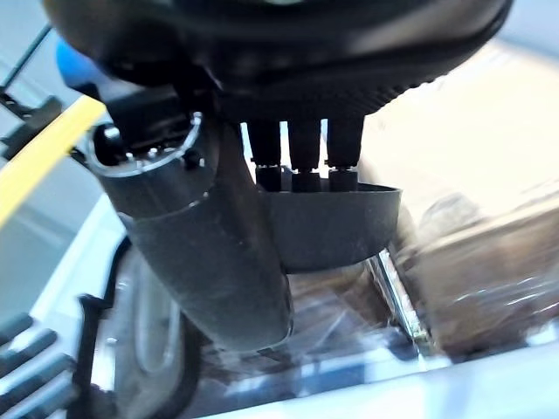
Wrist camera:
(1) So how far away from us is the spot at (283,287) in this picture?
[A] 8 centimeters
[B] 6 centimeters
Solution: A
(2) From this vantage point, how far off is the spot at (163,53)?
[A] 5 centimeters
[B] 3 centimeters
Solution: A
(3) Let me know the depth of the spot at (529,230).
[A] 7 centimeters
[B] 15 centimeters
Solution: B
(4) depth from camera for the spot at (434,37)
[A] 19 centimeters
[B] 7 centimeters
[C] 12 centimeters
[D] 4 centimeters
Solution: D
